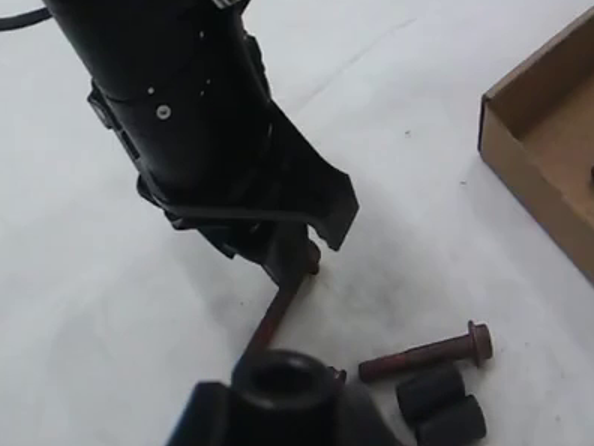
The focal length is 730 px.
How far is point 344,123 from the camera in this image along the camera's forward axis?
453 millimetres

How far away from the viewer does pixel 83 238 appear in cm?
45.0

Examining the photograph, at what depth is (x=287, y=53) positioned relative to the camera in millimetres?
489

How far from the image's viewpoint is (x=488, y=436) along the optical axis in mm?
358

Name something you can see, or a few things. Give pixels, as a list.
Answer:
- black sleeve [282, 389]

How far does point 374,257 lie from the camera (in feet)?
1.341

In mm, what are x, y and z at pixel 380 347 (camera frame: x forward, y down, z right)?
(389, 64, 42)

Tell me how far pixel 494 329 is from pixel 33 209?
280mm

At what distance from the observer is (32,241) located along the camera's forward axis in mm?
456

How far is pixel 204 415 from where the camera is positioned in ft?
0.356

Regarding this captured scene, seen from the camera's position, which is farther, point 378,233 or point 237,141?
point 378,233

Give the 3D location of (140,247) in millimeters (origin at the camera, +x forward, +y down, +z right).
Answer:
(442, 14, -91)

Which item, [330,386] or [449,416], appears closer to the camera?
[330,386]

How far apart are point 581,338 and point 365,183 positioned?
13.9cm

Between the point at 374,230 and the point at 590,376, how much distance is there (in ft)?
0.423

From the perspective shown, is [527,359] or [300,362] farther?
[527,359]

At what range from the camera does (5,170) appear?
485mm

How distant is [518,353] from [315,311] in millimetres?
104
